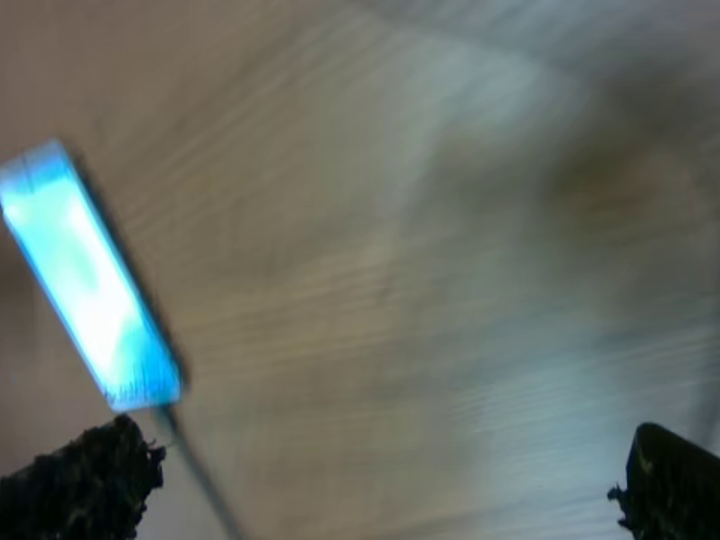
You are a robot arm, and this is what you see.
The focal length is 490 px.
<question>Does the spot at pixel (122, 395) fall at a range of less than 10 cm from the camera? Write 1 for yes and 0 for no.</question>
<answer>0</answer>
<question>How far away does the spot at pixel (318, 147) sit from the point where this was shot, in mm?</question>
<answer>about 233 mm</answer>
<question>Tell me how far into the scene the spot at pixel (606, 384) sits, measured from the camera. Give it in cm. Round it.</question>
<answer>about 22 cm</answer>
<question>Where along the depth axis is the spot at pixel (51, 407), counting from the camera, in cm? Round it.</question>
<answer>about 40 cm</answer>
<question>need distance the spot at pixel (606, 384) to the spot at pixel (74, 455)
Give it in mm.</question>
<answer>about 219 mm</answer>
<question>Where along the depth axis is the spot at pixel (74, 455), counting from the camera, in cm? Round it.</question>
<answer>about 8 cm</answer>
